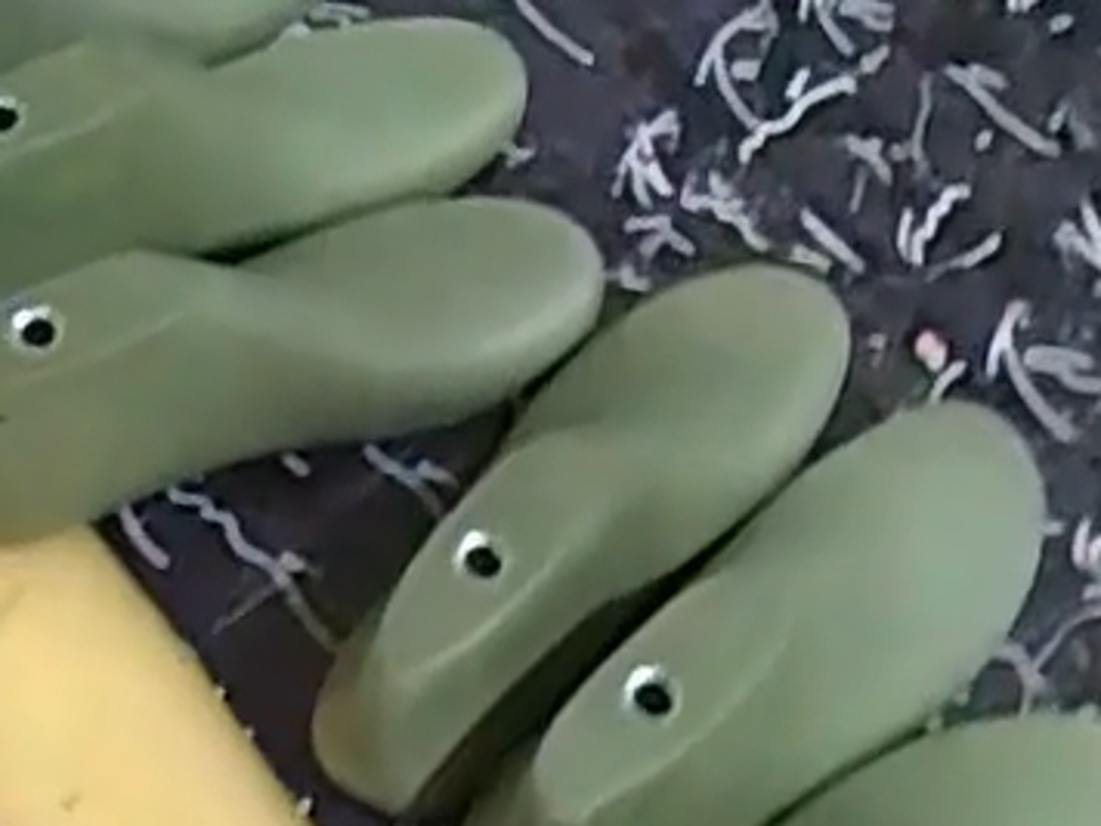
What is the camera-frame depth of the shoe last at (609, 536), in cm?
59.7
